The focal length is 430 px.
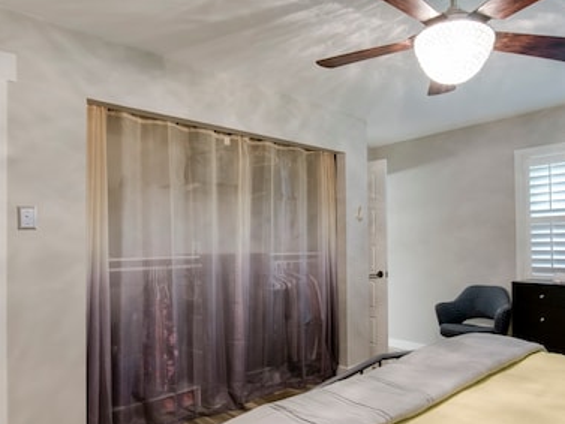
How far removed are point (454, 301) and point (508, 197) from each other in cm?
113

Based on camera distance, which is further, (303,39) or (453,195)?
(453,195)

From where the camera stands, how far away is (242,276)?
337 centimetres

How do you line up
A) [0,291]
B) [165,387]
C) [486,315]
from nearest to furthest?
[0,291] → [165,387] → [486,315]

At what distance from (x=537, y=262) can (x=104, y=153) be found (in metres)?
3.55

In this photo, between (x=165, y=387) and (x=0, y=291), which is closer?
(x=0, y=291)

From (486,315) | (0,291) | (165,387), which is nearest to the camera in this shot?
(0,291)

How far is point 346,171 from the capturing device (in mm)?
3875

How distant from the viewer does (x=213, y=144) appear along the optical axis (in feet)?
10.9

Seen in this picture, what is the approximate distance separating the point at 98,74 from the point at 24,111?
45 centimetres

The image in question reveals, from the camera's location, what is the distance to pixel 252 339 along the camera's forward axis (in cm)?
344

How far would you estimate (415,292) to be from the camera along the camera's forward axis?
4607 millimetres

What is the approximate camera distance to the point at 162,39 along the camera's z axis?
106 inches

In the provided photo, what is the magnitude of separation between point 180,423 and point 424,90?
9.83 feet

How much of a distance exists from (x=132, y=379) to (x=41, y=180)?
4.50 ft

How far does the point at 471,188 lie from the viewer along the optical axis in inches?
162

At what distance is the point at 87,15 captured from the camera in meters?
2.48

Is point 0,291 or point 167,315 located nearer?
point 0,291

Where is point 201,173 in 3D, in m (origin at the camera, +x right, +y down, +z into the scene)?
(-0.56, -0.28, 3.28)

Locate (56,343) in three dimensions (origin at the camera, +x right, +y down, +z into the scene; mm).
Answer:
(-1179, 710, 2461)

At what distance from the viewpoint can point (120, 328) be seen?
2.92 m

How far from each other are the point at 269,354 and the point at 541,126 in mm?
3123

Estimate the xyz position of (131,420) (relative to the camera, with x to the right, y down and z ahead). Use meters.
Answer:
(-0.95, 1.35, 2.88)
